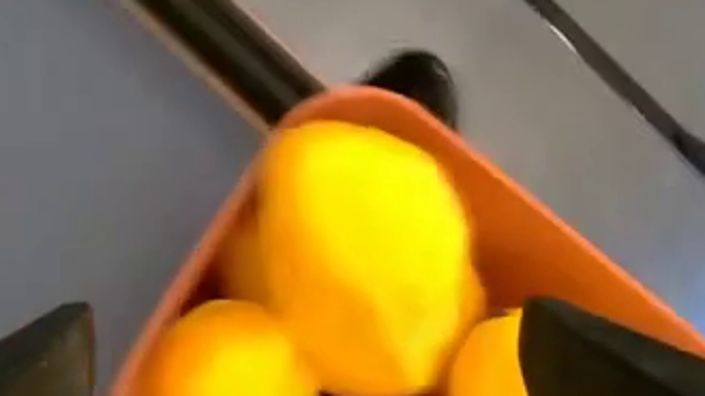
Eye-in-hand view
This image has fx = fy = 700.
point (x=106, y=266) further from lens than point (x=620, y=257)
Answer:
no
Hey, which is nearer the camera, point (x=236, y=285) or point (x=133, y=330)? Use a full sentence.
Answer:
In the comparison between point (x=236, y=285) and point (x=133, y=330), the closer to the camera is point (x=236, y=285).
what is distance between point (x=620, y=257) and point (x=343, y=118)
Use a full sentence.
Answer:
The direct distance between point (x=620, y=257) and point (x=343, y=118) works out to 153.4 cm.
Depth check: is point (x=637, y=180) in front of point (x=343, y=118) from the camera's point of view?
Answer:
no
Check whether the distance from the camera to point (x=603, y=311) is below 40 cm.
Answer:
yes
